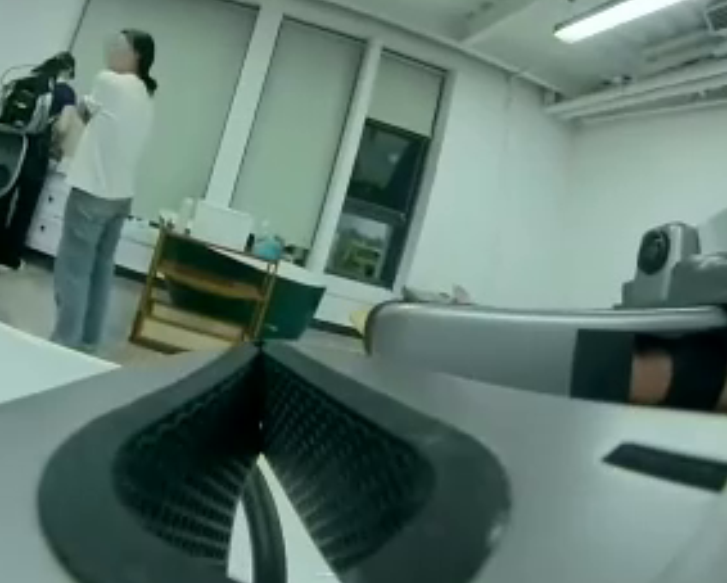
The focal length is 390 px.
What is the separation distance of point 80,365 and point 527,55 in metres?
3.981

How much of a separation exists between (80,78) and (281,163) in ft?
6.215

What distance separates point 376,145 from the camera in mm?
3352

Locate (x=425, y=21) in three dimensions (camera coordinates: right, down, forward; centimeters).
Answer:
(65.9, -222.3, 285.9)

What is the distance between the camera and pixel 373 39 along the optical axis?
2.984 meters

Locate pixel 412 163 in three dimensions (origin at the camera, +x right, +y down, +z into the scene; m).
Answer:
(0.485, -1.151, 3.528)

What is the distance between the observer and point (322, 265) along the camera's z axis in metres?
3.358

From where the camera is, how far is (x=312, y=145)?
122.98 inches

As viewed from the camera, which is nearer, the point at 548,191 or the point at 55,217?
the point at 55,217

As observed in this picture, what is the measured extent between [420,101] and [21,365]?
3573mm

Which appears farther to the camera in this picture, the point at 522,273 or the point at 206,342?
the point at 522,273

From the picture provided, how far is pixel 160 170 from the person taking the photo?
8.902 ft

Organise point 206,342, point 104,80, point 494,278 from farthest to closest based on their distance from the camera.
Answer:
point 494,278, point 206,342, point 104,80

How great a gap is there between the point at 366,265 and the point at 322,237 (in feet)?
1.784

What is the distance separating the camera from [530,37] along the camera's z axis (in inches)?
111.48

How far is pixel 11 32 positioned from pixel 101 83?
223.7 cm

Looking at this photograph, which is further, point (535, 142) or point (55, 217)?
point (535, 142)

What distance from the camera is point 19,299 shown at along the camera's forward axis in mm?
1670

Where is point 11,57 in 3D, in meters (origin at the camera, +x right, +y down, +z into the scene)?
(-2.801, -1.737, 1.871)

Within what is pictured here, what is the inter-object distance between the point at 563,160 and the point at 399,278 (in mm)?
2166

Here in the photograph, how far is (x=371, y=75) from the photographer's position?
3.073m

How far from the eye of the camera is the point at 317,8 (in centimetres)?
274.0

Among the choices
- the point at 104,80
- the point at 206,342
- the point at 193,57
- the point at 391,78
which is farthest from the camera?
the point at 391,78
